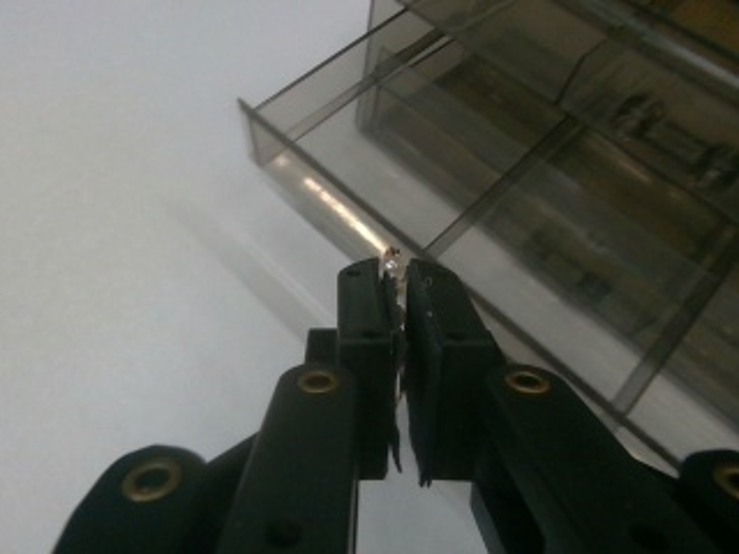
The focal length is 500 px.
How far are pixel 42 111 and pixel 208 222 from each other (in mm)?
106

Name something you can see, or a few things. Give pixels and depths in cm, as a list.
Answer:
- box [661, 105]: 14.3 cm
- open drawer [456, 197]: 22.9 cm

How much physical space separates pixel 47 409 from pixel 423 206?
170 mm

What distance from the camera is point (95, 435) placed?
16.6cm

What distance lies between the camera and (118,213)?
0.687 feet

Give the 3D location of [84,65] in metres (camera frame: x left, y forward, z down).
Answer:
(0.147, 0.250, -0.109)

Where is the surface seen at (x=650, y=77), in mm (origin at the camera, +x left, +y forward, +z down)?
(-77, 141, -55)

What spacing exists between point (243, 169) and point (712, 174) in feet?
0.58

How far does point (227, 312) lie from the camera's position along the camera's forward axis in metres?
0.19

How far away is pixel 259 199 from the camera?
22.2 cm

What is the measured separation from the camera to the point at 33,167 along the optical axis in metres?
0.22

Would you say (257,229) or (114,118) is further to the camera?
(114,118)

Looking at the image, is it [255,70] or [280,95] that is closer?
[280,95]

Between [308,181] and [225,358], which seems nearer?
[308,181]

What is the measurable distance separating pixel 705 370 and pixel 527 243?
7.8 centimetres

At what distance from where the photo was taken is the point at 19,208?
8.06 inches

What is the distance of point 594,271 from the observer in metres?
0.20

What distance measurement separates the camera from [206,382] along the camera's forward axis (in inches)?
7.07
